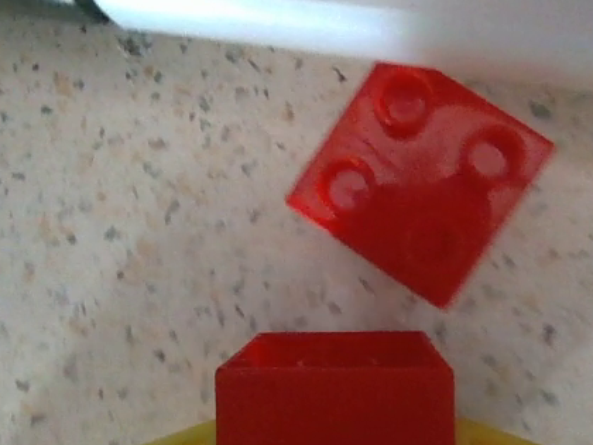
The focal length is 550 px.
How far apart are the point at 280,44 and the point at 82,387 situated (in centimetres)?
8.0

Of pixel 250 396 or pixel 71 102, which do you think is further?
pixel 71 102

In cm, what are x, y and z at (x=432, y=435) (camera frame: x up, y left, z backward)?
(-2.8, -1.8, -6.9)

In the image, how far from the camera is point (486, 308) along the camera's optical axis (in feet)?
0.34

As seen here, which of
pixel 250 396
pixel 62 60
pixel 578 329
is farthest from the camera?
pixel 62 60

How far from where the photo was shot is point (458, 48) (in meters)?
0.07

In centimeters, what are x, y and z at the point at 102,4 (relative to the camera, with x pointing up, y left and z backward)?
(3.2, 2.8, -8.4)

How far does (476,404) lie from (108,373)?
0.07 metres

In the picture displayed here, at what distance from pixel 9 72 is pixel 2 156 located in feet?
0.06

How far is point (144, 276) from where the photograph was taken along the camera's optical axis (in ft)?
0.38

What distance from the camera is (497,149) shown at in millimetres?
84

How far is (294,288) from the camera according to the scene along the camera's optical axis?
10.9cm

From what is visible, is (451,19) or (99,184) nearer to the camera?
(451,19)

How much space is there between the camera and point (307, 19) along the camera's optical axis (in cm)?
7.7

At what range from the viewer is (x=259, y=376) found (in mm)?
72

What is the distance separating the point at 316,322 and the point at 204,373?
0.083 ft

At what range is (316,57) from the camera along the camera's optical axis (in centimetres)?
11.0

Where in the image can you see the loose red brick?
[421,175]
